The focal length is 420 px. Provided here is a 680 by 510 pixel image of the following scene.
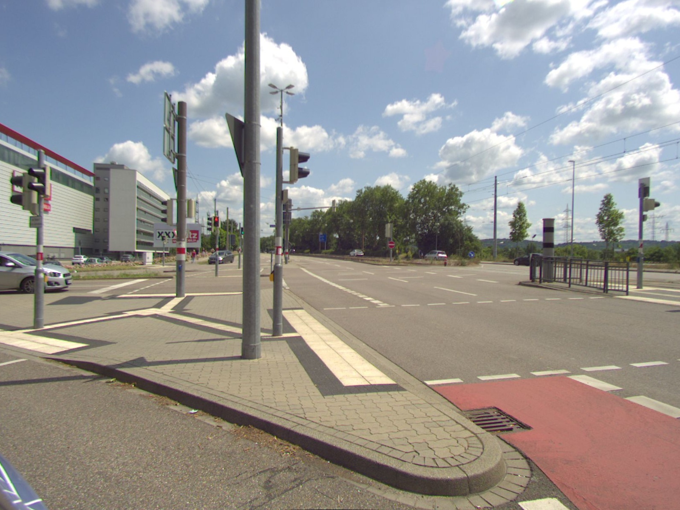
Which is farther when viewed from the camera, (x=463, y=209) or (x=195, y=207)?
(x=463, y=209)

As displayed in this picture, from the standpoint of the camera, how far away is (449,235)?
7383 centimetres

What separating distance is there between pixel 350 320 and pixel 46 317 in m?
7.48

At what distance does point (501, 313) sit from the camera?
381 inches

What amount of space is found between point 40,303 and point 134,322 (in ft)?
16.9

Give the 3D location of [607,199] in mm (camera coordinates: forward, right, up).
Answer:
(48002, 30032, 6019)

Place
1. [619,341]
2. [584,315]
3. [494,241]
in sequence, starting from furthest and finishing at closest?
1. [494,241]
2. [584,315]
3. [619,341]

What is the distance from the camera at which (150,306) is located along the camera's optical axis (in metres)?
12.1

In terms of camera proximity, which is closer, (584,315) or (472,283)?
(584,315)

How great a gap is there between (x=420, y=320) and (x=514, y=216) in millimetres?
55729

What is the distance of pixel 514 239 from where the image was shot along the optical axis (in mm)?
58824

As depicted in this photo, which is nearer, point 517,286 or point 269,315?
point 269,315

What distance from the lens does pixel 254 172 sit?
5.56m

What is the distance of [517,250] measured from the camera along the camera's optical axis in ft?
195

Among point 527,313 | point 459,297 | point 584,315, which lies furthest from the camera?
point 459,297

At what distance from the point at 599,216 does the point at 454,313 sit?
46726mm

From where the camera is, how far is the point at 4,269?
14.3 m

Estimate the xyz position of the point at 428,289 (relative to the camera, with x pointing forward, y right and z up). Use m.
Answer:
(15.92, 3.31, -1.24)

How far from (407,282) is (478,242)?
6140cm

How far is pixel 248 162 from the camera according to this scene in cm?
565

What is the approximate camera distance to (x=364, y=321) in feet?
28.4

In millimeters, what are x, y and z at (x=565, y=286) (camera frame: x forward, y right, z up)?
(15440, 8148, -1102)

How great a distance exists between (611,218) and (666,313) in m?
45.0
